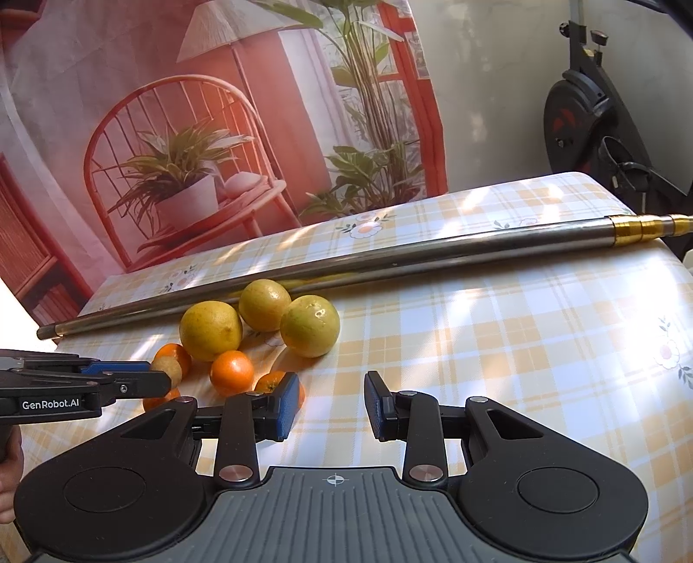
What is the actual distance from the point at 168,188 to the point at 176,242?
0.428 feet

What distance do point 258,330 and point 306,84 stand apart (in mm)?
620

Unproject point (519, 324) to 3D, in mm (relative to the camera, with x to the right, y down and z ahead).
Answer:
(140, 16, 213)

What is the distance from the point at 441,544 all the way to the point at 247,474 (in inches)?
1.51

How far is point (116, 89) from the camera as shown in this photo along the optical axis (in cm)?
43.3

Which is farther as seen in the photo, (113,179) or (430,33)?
(430,33)

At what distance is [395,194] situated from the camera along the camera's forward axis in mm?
867

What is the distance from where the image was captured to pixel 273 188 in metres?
0.724

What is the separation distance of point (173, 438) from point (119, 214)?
70.9 centimetres

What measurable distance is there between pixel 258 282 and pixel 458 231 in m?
0.210

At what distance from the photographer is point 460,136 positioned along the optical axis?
112.6 cm

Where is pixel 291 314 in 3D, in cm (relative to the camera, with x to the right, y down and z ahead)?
(-3.1, 0.9, 24.3)

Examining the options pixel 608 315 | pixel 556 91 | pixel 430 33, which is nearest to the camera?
pixel 608 315

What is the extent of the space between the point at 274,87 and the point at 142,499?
755 mm

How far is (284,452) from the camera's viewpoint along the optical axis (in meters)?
0.204

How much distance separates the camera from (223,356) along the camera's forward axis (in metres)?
0.251

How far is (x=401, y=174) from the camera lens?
840mm

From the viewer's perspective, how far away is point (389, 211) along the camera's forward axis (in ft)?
1.305

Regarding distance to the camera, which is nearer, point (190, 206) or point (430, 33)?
point (190, 206)

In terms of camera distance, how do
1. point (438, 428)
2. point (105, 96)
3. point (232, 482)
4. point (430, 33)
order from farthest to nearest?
1. point (430, 33)
2. point (105, 96)
3. point (438, 428)
4. point (232, 482)

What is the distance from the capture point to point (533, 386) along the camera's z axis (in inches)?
6.92

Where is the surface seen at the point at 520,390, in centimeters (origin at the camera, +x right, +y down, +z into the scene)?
(12.2, 5.7, 17.8)

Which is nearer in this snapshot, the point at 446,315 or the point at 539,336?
the point at 539,336
